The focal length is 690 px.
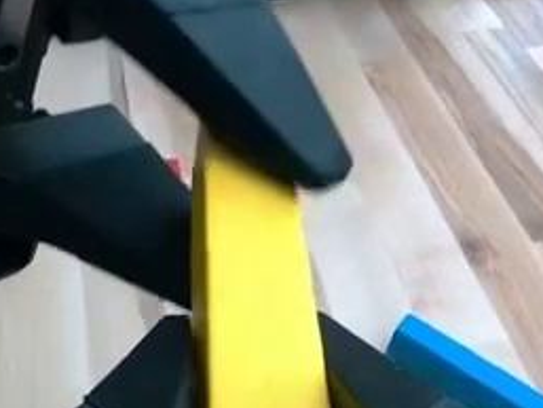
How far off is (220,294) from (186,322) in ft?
0.05

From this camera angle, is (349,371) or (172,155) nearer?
(349,371)

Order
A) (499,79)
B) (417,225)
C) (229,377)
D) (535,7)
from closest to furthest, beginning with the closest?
(229,377), (417,225), (499,79), (535,7)

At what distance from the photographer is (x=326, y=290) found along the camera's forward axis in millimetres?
394

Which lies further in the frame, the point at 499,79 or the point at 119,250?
the point at 499,79

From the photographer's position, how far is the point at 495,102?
1.715 ft

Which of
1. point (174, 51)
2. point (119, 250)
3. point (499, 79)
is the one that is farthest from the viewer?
point (499, 79)

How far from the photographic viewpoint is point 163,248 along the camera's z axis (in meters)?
0.13

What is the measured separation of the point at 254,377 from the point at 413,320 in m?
0.28

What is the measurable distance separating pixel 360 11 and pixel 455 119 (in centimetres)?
14.8

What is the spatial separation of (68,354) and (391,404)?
303 millimetres

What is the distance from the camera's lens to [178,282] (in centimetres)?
12.6

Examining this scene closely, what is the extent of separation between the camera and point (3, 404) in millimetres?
325

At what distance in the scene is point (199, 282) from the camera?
0.322 feet

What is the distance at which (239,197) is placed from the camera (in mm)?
104

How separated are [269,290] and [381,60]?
48.2 cm

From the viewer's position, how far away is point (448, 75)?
0.54m

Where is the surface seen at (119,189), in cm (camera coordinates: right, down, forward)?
(-3.1, -0.3, 13.6)

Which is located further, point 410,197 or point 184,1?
point 410,197

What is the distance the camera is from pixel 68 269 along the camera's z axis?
15.20 inches

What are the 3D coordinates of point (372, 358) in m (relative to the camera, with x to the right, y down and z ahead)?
(0.013, 0.020, 0.090)

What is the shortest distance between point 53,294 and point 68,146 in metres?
0.25

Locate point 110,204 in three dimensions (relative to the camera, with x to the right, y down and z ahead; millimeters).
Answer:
(-32, 0, 132)
